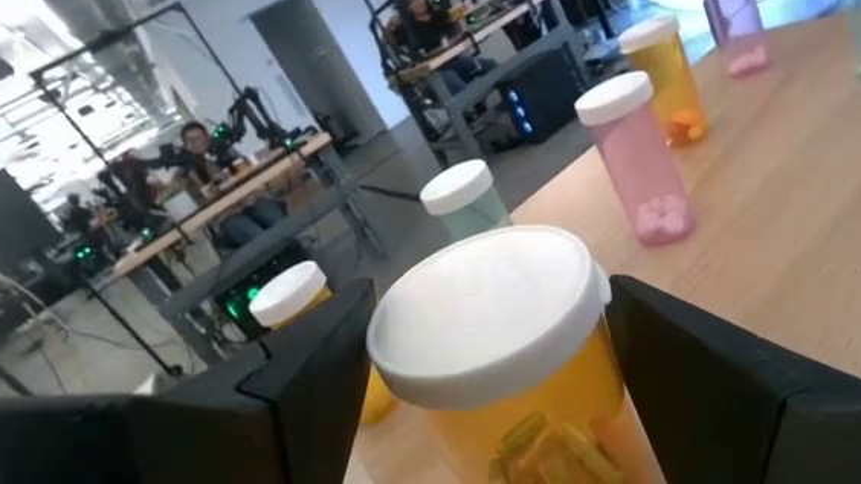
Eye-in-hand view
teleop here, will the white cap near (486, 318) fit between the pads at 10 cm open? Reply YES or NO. YES
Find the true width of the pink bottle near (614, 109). 2.4 cm
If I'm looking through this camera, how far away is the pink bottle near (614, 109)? 17.4 cm
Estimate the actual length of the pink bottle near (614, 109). 6.7 cm
